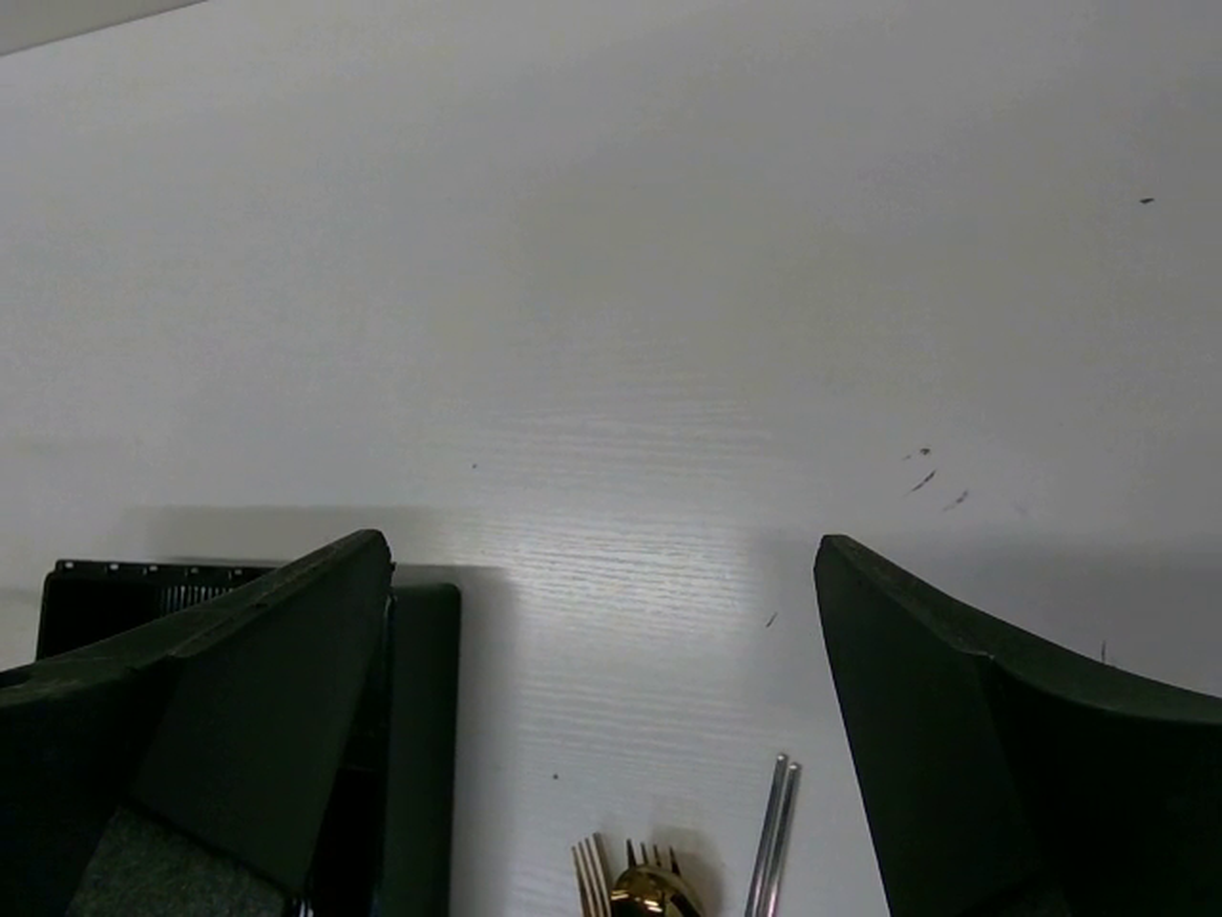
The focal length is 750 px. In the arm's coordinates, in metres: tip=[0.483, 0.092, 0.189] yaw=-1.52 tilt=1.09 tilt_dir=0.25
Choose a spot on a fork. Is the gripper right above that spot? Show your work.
Fork: at (587, 854)
Going straight down, the gripper lands at: (765, 570)
Error right in the image ≈ -0.078 m
Error up in the image ≈ -0.118 m
Image right, in the arm's axes = (cos(yaw), sin(yaw)) = (cos(-1.52), sin(-1.52)) = (0.051, -0.999)
Image up, in the arm's axes = (-sin(yaw), cos(yaw)) = (0.999, 0.051)
Move = error right × image right + error up × image up = -0.078 × (0.051, -0.999) + (-0.118) × (0.999, 0.051) = (-0.122, 0.072) m
Goal = tip + move = (0.483, 0.092) + (-0.122, 0.072) = (0.361, 0.164) m
Distance to move = √((-0.122)² + 0.072²) = 0.142 m
Lined up (within 0.02 m)? 0.142 ≥ 0.02, so no
